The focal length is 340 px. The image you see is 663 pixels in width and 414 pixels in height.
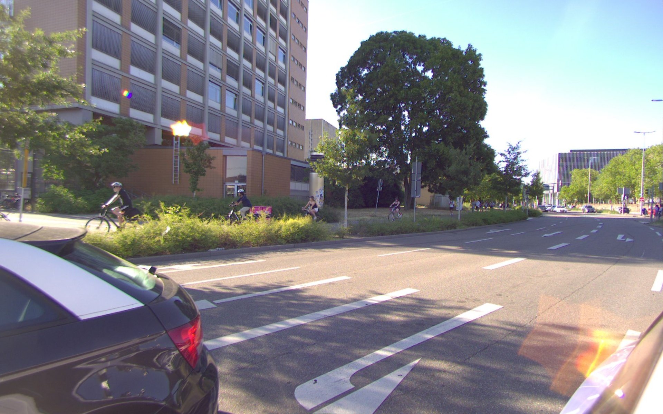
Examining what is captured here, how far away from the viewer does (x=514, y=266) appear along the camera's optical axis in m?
8.41

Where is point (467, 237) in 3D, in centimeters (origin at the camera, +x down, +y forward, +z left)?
(154, 1601, -657)

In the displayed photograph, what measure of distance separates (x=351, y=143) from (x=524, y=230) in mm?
12735

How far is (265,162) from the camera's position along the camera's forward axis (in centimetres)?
2839

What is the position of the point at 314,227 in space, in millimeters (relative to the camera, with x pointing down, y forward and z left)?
(885, 13095, 488)

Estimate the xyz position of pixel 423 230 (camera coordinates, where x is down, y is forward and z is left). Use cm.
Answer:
(141, 1825, -513)

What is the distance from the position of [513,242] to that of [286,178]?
21366 mm

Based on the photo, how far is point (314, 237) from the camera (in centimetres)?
1324

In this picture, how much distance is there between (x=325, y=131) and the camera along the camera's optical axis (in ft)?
47.6

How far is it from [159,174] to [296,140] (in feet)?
119

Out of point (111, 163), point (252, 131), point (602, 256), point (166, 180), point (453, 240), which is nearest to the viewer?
point (602, 256)

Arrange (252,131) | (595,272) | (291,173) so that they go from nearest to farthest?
1. (595,272)
2. (291,173)
3. (252,131)

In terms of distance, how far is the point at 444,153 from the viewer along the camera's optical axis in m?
30.0

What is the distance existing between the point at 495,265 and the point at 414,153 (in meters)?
23.6

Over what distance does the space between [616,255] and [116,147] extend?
28636 mm

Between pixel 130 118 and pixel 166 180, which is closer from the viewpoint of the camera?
pixel 130 118

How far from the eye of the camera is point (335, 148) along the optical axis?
14794mm

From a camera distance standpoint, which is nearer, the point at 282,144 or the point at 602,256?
the point at 602,256

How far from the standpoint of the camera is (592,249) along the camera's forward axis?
37.9 ft

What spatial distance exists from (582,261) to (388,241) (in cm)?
631

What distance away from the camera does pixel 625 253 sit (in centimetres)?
1068

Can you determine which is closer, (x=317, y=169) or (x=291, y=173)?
(x=317, y=169)

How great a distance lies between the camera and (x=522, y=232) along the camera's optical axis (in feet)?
62.9
